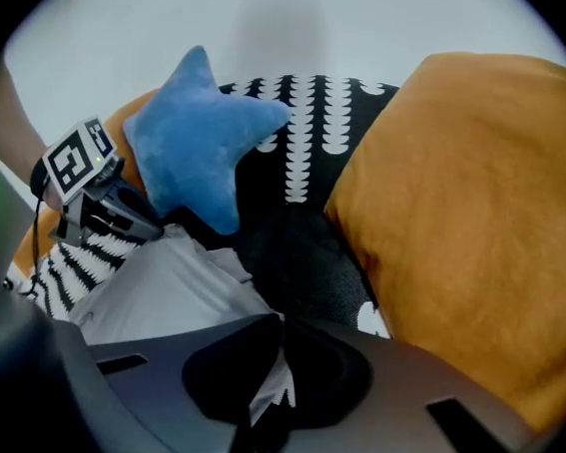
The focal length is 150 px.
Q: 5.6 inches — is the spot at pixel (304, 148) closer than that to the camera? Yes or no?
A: No.
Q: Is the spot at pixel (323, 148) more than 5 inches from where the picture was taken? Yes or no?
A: Yes.
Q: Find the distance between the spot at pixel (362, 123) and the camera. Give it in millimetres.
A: Around 224 millimetres.
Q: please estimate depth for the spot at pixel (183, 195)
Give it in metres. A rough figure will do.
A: Around 0.23 metres.
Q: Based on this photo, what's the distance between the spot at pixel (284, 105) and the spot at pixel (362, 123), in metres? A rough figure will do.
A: Around 0.14 metres.
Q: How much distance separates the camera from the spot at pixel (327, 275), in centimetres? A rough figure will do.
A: Around 18 centimetres.
